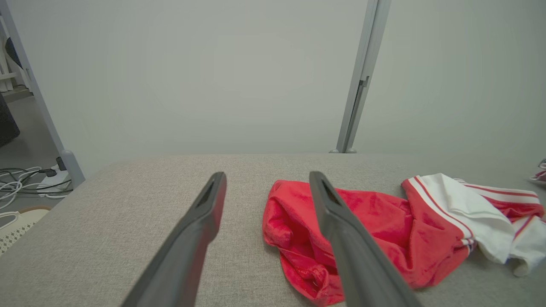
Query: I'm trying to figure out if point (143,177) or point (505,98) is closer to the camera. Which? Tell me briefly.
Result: That's point (143,177).
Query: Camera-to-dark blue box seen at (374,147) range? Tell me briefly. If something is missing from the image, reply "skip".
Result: skip
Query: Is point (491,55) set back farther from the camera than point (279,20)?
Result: Yep
